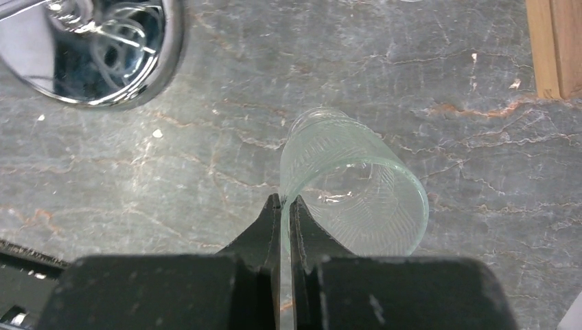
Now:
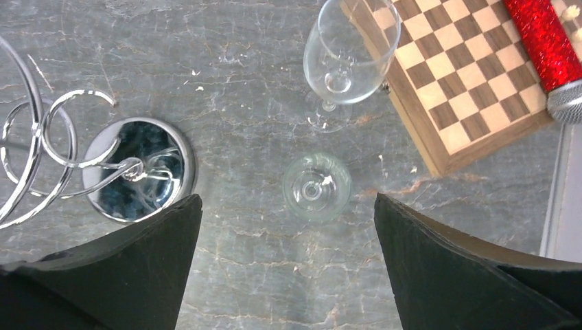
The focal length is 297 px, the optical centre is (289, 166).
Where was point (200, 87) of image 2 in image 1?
out of view
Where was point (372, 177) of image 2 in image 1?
[453, 86]
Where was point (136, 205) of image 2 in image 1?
[84, 77]
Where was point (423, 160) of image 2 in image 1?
[533, 71]
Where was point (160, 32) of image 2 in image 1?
out of view
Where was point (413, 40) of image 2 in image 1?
out of view
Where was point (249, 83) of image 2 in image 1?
out of view
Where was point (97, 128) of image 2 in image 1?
out of view
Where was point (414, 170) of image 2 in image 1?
[515, 84]
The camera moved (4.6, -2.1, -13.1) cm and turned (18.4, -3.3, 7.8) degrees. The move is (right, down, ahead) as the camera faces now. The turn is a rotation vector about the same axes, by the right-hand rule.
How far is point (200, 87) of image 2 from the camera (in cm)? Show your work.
Match in image 1: out of view, so can't triangulate
Depth by eye ≈ 41.5 cm
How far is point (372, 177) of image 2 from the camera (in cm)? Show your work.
Match in image 1: (453, 86)
Lens distortion: small
Without the rotation = (453, 86) rotated by (-18.4, 3.3, -7.8) degrees = (462, 160)
Parallax in x = 462 − 372 = 90 px
Pixels from centre = 462 − 289 = 173 px
Depth = (focal length × move right − pixels from centre × move ahead) ÷ parallax = (297 × 4.6 − 173 × (-13.1)) ÷ 90 = (1366.2 − (-2266.3)) ÷ 90 = 3632.5 ÷ 90 = 40.4 cm
